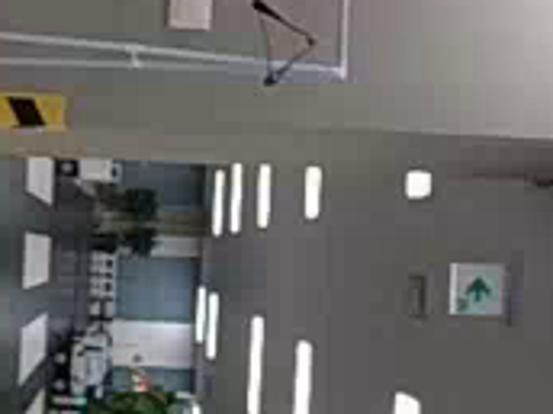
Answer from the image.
Q: What's the as-the-crow-flies distance from point (11, 328) to point (155, 412)? Give it in centimeters. Roughly is fine.
A: 324cm
Q: Judging from the image, how far is point (377, 229) from point (114, 33)? Give it in centimeters. Roughly is fine.
A: 321cm
Q: Point (377, 229) or point (271, 300), farther from camera?
A: Point (271, 300)
